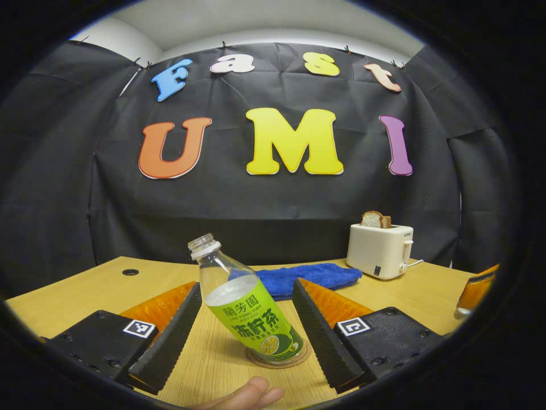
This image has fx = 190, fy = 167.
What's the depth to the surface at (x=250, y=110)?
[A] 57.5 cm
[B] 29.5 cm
A
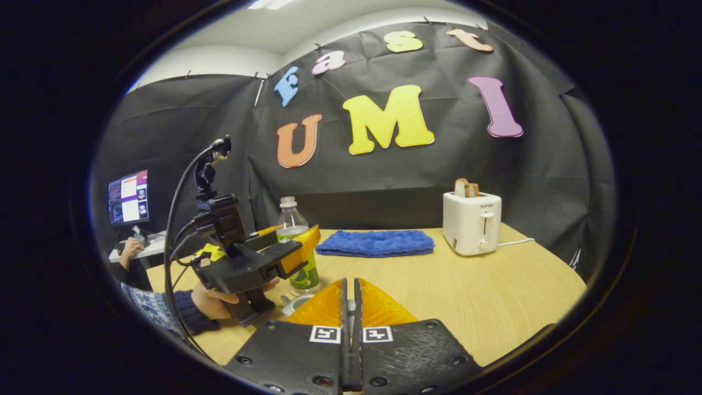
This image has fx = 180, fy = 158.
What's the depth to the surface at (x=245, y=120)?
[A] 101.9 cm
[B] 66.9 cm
A
